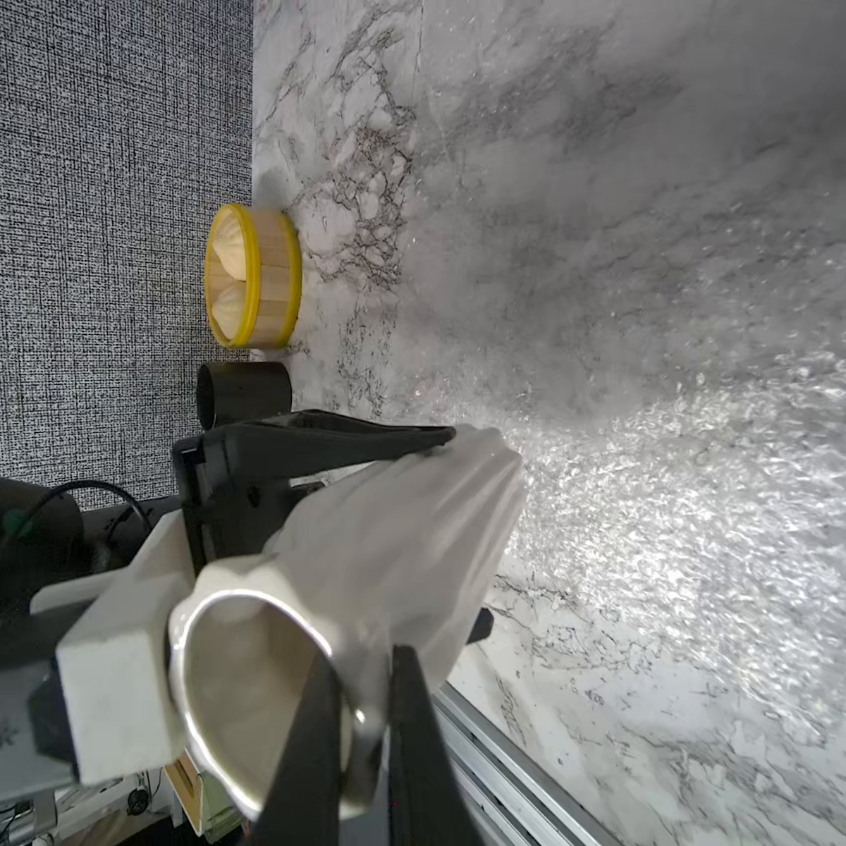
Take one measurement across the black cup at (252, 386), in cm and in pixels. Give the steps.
True size ≈ 12.3 cm
Opposite edges: (196, 398), (291, 379)
Size in pixels = √((291 − 196)² + (398 − 379)²) = 97 px
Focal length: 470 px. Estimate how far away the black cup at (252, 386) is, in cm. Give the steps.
Distance from the camera = focal length × true size / size in pixels = 470 × 12.3 / 97 = 59.6 cm
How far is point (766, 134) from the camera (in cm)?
20.8
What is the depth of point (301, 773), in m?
0.064
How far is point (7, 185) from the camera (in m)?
0.572
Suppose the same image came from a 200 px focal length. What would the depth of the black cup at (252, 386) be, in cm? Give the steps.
Distance from the camera = focal length × true size / size in pixels = 200 × 12.3 / 97 = 25.4 cm
